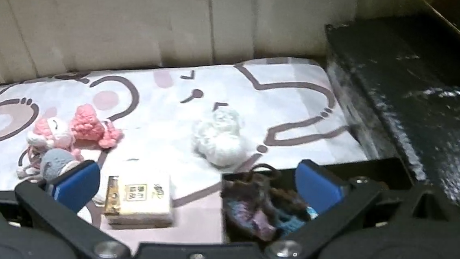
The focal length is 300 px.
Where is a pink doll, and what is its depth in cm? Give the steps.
Position in the image: (86, 127)
Endpoints: (74, 115), (114, 147)
Span in the image = √((114 − 74)² + (147 − 115)²) = 51 px
Real span ≈ 7.0 cm
Depth = focal length × real span / span in the image = 300 × 7.0 / 51 = 41.2 cm
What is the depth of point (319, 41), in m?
0.513
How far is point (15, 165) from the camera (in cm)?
38.2
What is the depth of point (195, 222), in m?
0.308
